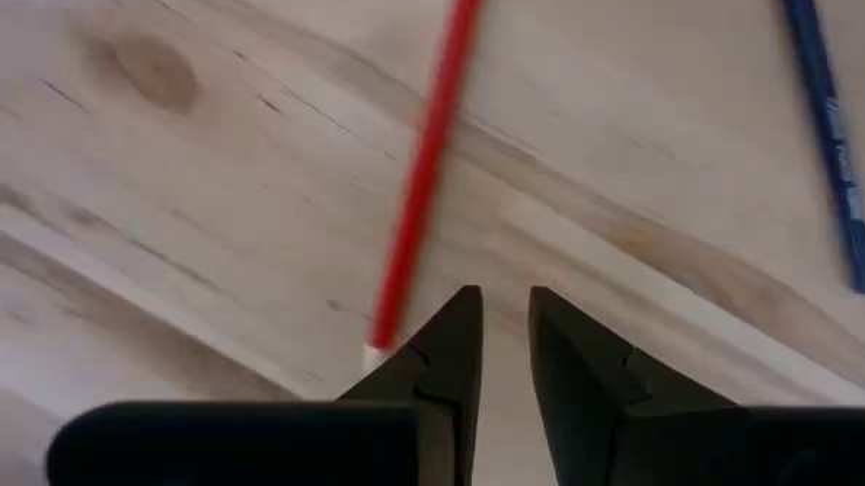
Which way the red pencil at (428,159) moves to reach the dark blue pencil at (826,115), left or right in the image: right.
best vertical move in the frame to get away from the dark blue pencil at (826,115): down
